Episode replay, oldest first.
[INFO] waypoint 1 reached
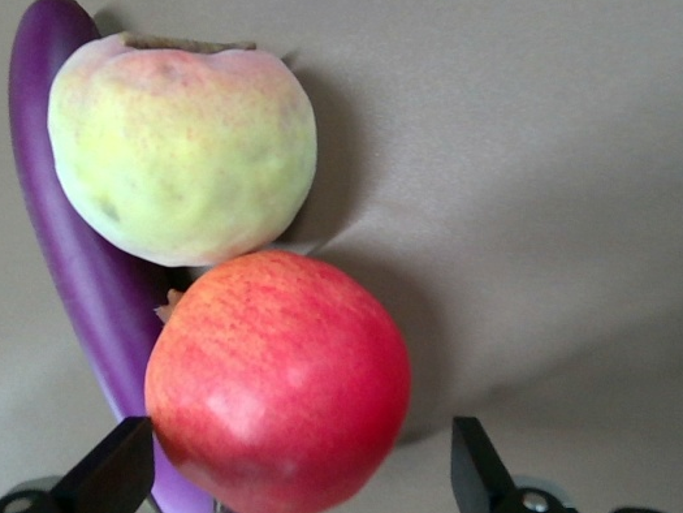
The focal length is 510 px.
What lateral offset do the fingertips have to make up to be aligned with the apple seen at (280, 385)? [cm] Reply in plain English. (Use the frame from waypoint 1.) It's 0.5 centimeters left.
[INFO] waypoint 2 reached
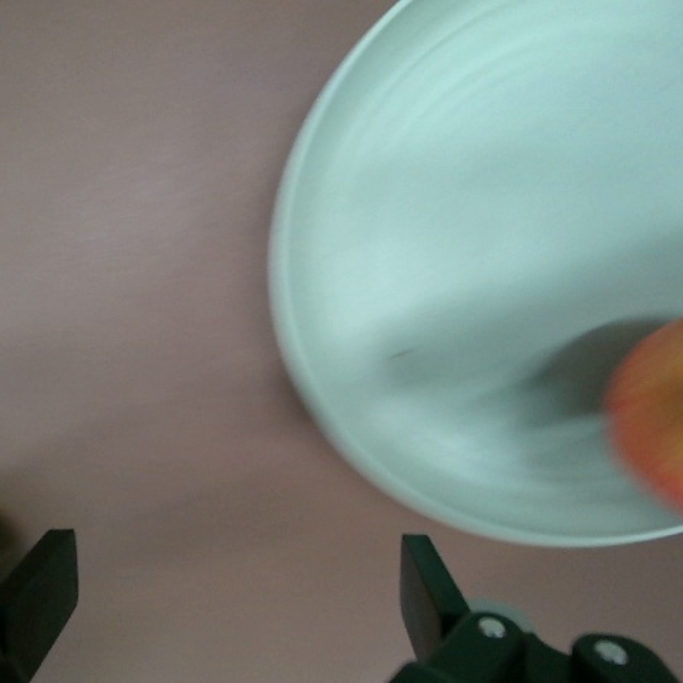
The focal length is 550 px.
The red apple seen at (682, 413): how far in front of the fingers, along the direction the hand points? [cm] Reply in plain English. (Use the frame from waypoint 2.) I'd say 0.8 centimeters.
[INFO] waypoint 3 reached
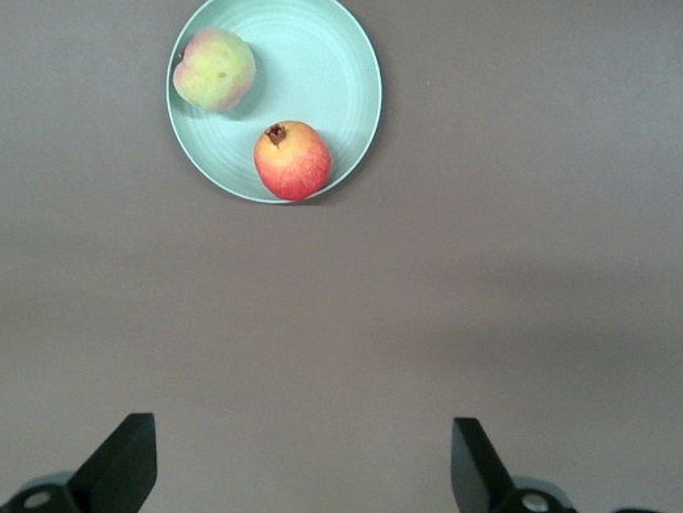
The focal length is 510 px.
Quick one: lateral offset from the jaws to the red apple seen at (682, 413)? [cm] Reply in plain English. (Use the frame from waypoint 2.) Roughly 13.5 centimeters right.
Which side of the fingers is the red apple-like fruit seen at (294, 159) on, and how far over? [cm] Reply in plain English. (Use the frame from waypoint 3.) For the red apple-like fruit seen at (294, 159): 3.2 centimeters left.
